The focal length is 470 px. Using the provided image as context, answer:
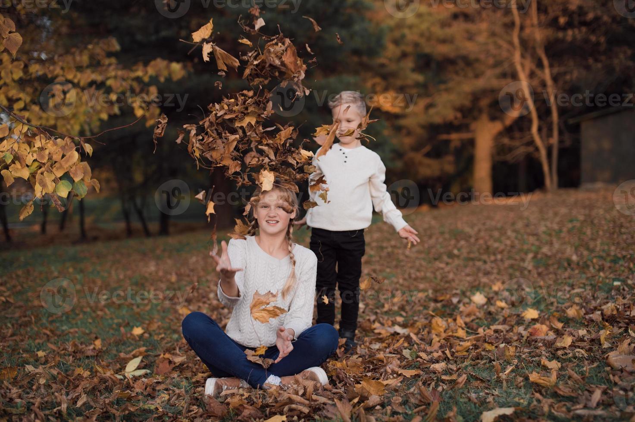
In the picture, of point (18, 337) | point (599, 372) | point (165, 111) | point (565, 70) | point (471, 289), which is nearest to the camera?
point (599, 372)

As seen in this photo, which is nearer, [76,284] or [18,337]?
[18,337]

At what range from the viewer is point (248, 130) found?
2.82 m

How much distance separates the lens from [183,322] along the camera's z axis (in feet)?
8.98

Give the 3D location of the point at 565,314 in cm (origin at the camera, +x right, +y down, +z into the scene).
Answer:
(204, 85, 386)

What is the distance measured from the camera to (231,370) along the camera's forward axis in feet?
8.82

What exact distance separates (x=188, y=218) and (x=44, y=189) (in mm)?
30594

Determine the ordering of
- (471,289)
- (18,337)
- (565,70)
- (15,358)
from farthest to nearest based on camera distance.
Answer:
(565,70), (471,289), (18,337), (15,358)

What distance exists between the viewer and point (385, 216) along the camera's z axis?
3.55 meters

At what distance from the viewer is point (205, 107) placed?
1095 cm

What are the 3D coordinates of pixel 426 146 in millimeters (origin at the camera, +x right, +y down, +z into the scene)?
(4619, -2737, 19828)

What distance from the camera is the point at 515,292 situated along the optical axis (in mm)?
4949

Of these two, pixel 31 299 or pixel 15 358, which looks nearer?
pixel 15 358

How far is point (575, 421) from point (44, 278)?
7.39 metres

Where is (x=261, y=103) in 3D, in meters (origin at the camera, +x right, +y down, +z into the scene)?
(-0.34, -0.65, 2.84)

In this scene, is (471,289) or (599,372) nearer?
(599,372)

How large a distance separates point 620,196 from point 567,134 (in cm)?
735

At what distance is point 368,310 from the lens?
4.85 metres

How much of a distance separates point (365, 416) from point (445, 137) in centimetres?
1826

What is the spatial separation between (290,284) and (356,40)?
1061 cm

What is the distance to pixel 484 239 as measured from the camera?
8039mm

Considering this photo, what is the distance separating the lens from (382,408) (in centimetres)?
237

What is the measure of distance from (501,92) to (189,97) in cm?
1096
